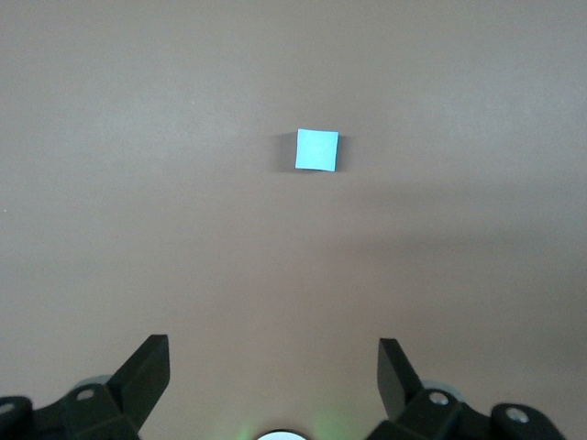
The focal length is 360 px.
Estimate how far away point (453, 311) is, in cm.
66.3
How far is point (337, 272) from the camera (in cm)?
64.7
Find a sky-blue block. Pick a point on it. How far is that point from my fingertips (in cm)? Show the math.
Where the fingertips would meet: pixel (274, 358), depth ≈ 16.4 cm
Sky-blue block: pixel (316, 146), depth ≈ 54.5 cm
Forward = object depth - fingertip depth = 54.5 - 16.4 = 38.1 cm
Right of the fingertips ≈ 4.2 cm
Down from the fingertips ≈ -18.1 cm
Straight-line distance = √(forward² + right² + down²) = √(38.1² + 4.2² + (-18.1)²) = 42.4 cm
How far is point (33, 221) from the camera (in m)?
0.62
